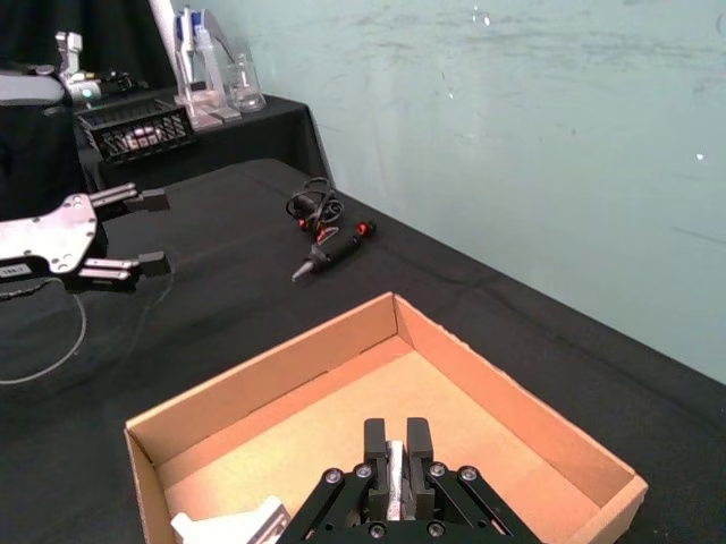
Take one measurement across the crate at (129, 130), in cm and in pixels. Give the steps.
Actual size ≈ 22.5 cm
Edge pixels: (88, 140), (188, 119)
Size in pixels = sqrt((188 - 88)^2 + (140 - 119)^2) = 102 px
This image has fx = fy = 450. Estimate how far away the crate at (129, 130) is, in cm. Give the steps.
Distance = focal length * actual size / size in pixels = 450 * 22.5 / 102 = 99.3 cm
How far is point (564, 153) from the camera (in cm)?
62.7
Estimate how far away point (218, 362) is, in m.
0.37
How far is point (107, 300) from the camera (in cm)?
47.4
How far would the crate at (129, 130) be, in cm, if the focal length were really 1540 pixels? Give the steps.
Distance = focal length * actual size / size in pixels = 1540 * 22.5 / 102 = 339.7 cm
